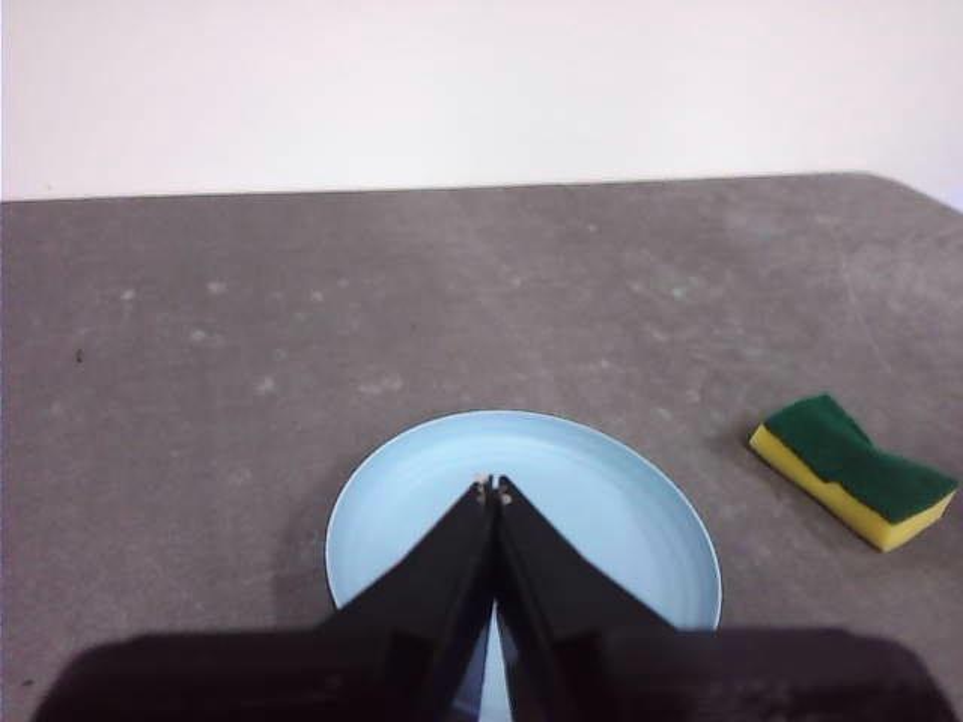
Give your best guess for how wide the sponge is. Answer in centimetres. ~4.9 centimetres
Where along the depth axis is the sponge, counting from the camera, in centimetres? ~40.5 centimetres
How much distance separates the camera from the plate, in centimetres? ~41.0 centimetres
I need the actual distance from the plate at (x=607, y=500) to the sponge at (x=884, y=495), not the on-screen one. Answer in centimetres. ~16.2 centimetres
